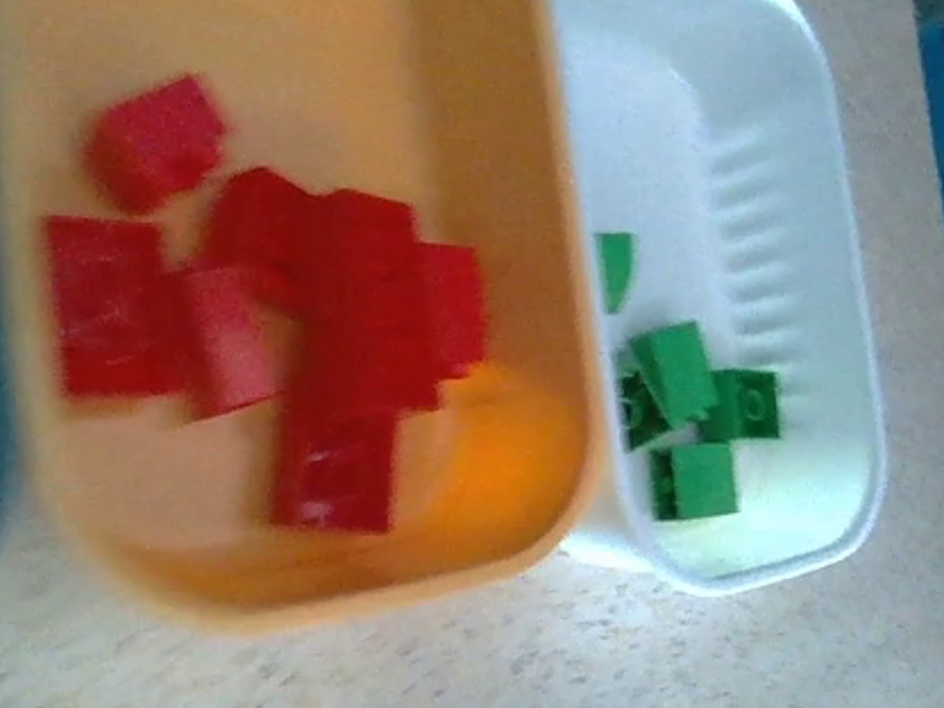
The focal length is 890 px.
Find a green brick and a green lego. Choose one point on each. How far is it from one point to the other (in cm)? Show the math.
Green brick: at (672, 352), depth ~ 37.1 cm
Green lego: at (747, 409), depth ~ 39.7 cm
Gap in the image plane ~ 4.5 cm
Depth gap = 39.7 - 37.1 = 2.6 cm
Straight-line distance = sqrt(gap in the image plane**2 + depth gap**2) = sqrt(4.5**2 + 2.6**2) = 5.2 cm
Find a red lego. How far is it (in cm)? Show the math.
Pixel: (153, 148)
Edges: (96, 177), (216, 113)
Apparent span = sqrt((216 - 96)**2 + (177 - 113)**2) = 136 px
Real span ~ 3.9 cm
Distance from the camera = focal length * real span / apparent span = 890 * 3.9 / 136 = 25.5 cm
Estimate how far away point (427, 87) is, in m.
0.317
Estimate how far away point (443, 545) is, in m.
0.276
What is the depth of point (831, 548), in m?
0.347
